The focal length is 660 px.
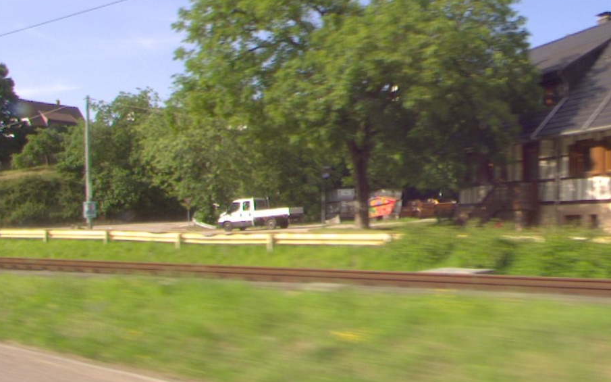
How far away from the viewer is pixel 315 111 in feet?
78.6

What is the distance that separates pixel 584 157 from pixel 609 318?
21575 millimetres

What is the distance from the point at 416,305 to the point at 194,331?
205 centimetres

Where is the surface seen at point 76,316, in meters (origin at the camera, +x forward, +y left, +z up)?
(7.83, 2.45, -1.32)

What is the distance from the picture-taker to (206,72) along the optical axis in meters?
26.0

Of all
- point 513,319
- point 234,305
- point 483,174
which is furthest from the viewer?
point 483,174

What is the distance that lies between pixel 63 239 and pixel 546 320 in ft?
76.3

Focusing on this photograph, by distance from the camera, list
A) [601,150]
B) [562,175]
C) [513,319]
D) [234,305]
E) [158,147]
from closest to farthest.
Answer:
[513,319], [234,305], [601,150], [562,175], [158,147]

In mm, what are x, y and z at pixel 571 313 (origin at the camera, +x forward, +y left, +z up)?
(5234, -2214, -984)

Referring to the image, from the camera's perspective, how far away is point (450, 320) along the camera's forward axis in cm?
555

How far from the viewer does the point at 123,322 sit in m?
7.13

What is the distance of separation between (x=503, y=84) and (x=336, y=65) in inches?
249

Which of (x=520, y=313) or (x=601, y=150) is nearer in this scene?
(x=520, y=313)

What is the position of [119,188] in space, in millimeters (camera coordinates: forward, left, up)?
(79673, 20302, 186)

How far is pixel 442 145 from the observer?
26.5 m

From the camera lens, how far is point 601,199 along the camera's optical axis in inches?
905

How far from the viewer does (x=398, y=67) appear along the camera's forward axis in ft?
69.0

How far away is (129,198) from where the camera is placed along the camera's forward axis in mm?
80001

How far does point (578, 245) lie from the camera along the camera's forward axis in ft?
41.3

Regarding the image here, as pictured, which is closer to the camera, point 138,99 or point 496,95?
point 496,95

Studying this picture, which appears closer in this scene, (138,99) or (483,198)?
(483,198)

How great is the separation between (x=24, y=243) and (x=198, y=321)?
888 inches

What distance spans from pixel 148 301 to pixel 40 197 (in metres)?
75.5
